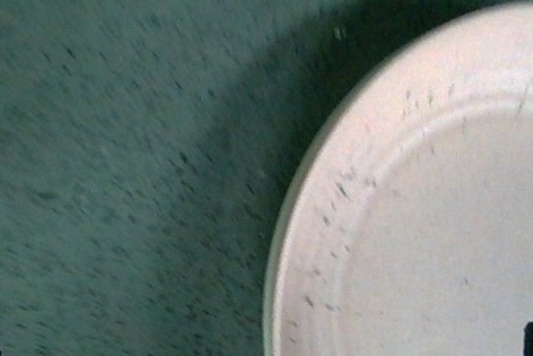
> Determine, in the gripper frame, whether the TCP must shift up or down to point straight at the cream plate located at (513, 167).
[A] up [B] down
B
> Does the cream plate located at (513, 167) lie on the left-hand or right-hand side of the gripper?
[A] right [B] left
A
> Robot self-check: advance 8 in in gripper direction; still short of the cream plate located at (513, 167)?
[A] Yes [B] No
B
